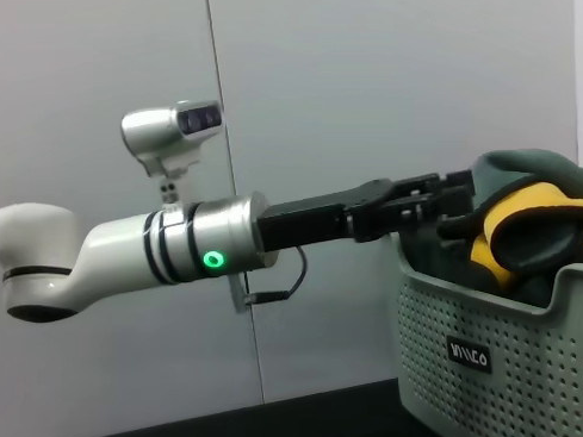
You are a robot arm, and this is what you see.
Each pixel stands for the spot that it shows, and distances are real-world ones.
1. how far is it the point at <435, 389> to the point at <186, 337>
approx. 0.26m
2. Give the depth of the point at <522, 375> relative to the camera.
approx. 0.50m
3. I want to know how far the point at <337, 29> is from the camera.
approx. 0.72m
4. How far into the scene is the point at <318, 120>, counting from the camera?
approx. 0.73m
